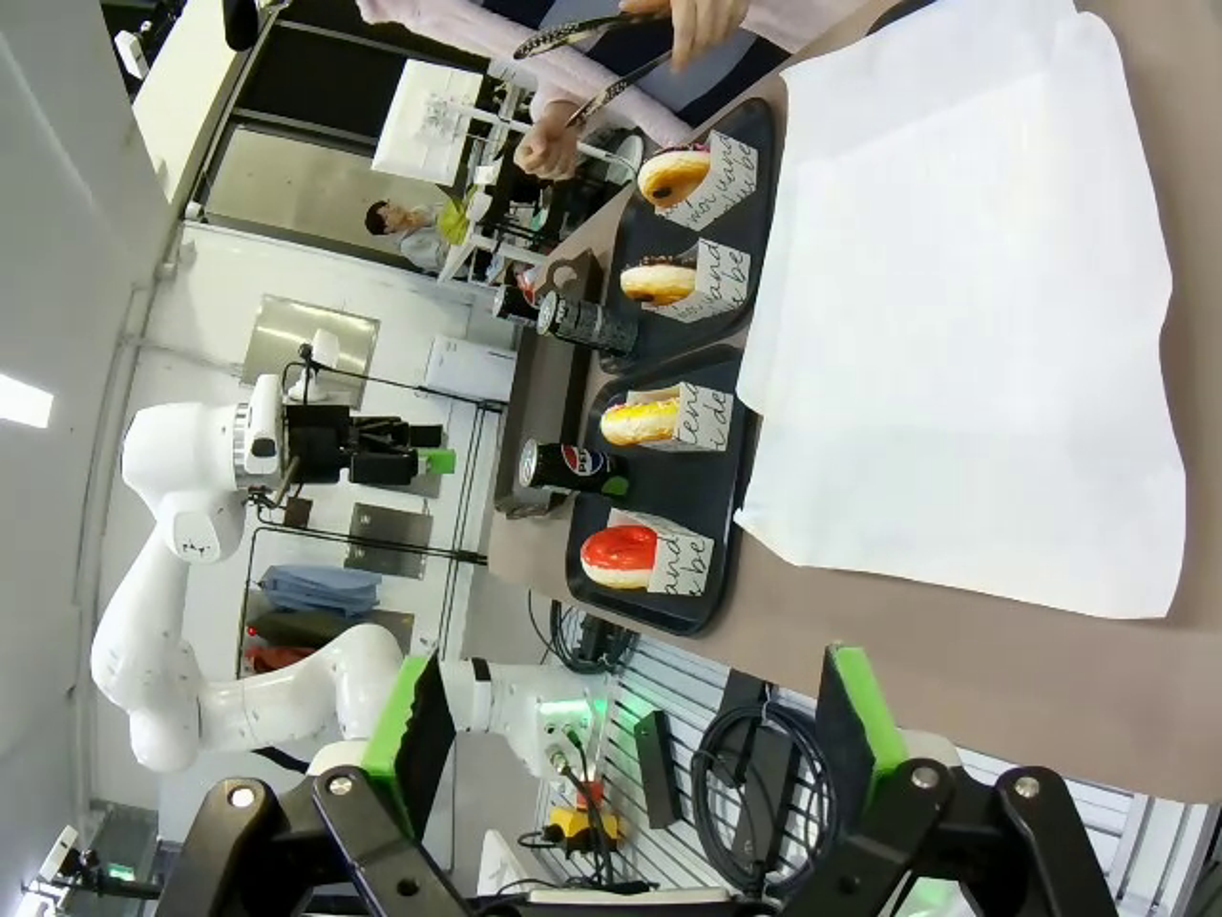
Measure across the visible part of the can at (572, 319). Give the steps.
True size: about 11.6 cm
Opposite edges: (538, 310), (636, 336)
Size in the image = sqrt((636 - 538)^2 + (336 - 310)^2) = 101 px
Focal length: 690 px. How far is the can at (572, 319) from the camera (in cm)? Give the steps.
Depth = focal length * true size / size in the image = 690 * 11.6 / 101 = 79.2 cm
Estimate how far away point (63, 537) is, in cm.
286.8
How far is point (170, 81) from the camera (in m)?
3.07
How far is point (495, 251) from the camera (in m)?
3.11
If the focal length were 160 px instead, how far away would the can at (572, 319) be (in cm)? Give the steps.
Depth = focal length * true size / size in the image = 160 * 11.6 / 101 = 18.4 cm
